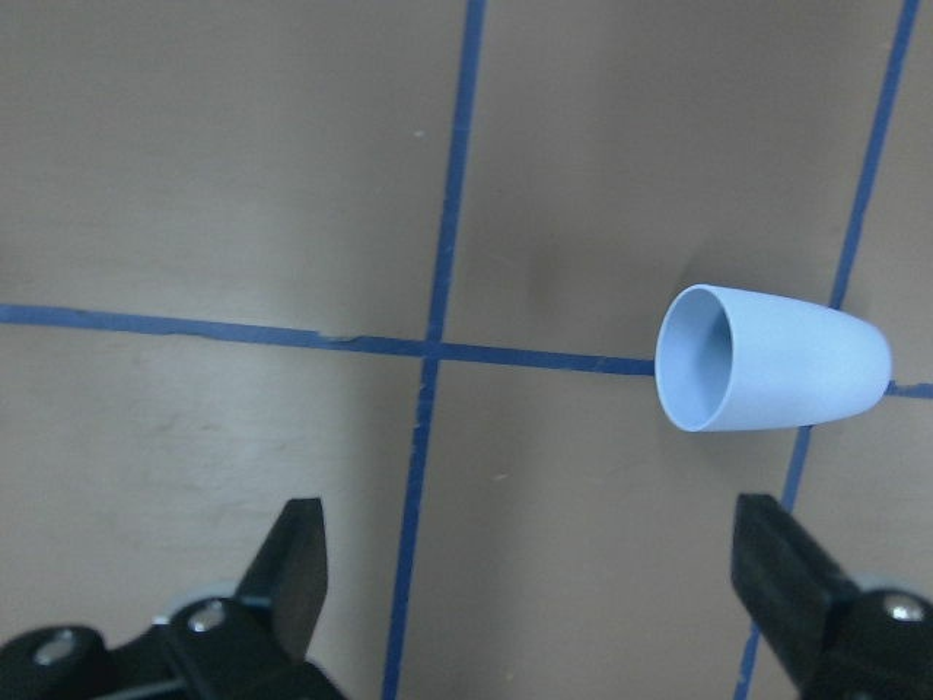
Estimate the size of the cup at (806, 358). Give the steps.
Actual size ~ 12.1 cm
Edge pixels: (656, 358), (889, 358)
Apparent size = 889 - 656 = 233 px
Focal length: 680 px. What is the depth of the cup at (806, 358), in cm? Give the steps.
Depth = focal length * actual size / apparent size = 680 * 12.1 / 233 = 35.3 cm
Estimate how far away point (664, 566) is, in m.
0.437
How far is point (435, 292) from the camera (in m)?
0.380
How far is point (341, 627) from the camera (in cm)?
41.7
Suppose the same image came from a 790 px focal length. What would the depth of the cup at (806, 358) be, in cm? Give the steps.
Depth = focal length * actual size / apparent size = 790 * 12.1 / 233 = 41.0 cm
